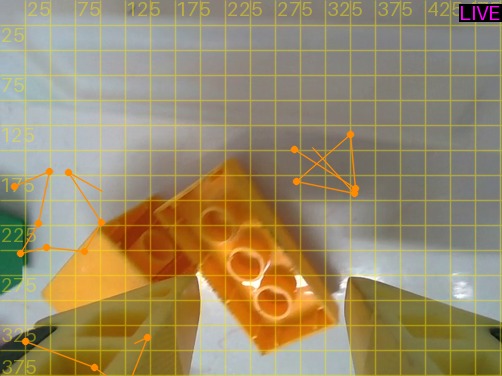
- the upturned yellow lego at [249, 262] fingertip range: 2.1 cm
